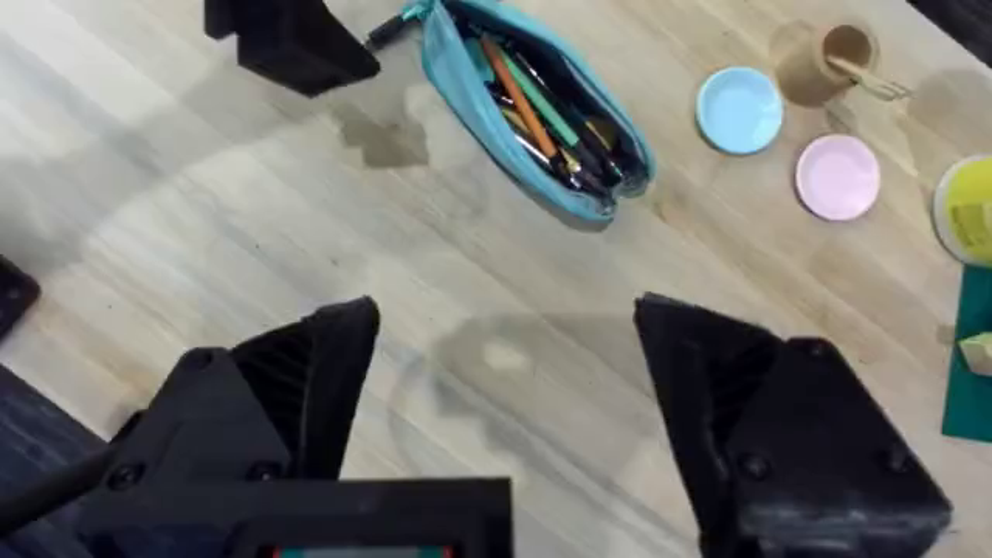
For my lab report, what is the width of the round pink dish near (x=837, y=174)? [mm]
The round pink dish near (x=837, y=174): about 80 millimetres.
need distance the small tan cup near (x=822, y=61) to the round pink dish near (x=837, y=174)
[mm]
About 108 millimetres.
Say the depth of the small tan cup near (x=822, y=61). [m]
Roughly 0.474 metres from the viewpoint.
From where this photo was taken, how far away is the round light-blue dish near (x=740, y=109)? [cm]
51.8 centimetres.
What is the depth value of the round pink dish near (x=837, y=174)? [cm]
Close to 52.2 centimetres.
